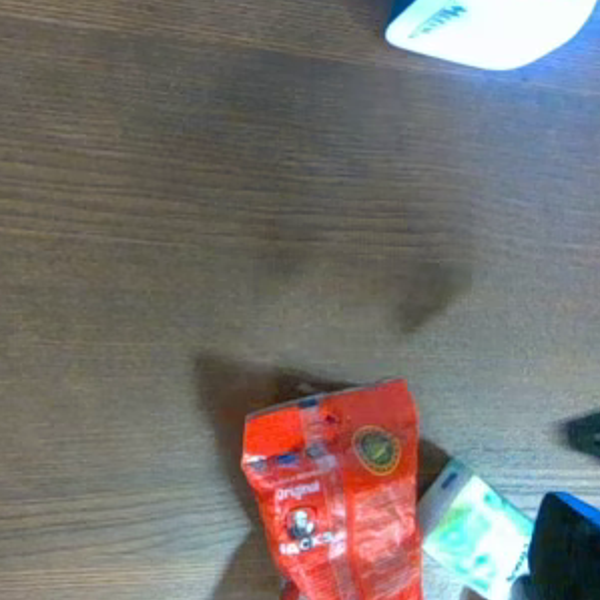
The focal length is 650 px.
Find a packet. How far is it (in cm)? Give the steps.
Position in the image: (328, 444)
Opposite edges: (268, 534), (415, 515)
Size in pixels = sqrt((415 - 268)**2 + (534 - 515)**2) = 148 px
Actual size ~ 8.2 cm
Distance from the camera = focal length * actual size / size in pixels = 650 * 8.2 / 148 = 36.0 cm
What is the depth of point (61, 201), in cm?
33.0
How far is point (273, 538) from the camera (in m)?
0.337
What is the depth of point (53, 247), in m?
0.332
